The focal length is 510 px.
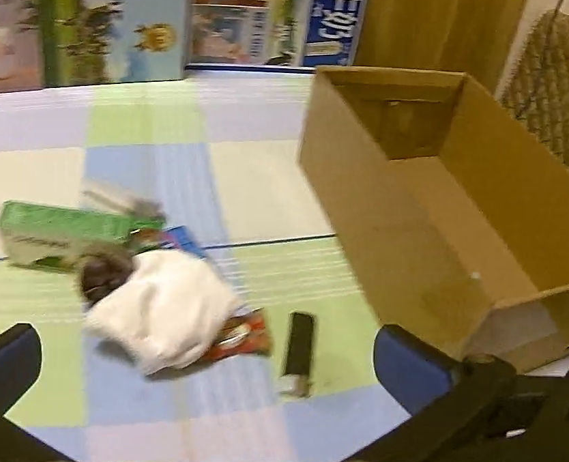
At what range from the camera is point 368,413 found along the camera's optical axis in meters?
0.381

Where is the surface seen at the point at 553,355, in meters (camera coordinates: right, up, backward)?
(0.257, -0.118, -0.425)

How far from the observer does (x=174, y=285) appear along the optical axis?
370mm

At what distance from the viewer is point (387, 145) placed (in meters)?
0.627

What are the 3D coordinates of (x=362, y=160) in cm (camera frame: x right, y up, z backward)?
(7.0, 6.2, -44.8)

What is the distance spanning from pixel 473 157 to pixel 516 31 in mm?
609

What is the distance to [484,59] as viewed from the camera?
1044mm

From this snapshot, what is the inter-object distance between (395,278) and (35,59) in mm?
535

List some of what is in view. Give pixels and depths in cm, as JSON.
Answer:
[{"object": "black lighter", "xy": [297, 349], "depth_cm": 40.9}, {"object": "crinkly red wrapper", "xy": [246, 339], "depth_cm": 39.7}, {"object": "green carton", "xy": [59, 237], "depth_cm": 39.4}]

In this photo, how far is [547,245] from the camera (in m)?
0.501

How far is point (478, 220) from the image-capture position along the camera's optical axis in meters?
0.590

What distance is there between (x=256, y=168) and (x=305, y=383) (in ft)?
0.927

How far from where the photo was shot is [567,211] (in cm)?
46.7

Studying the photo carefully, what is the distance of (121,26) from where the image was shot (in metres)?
0.617

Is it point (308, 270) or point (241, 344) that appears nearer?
point (241, 344)

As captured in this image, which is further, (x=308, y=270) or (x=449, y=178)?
(x=449, y=178)

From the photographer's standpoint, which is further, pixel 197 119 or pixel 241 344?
pixel 197 119

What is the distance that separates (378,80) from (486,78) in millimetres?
664
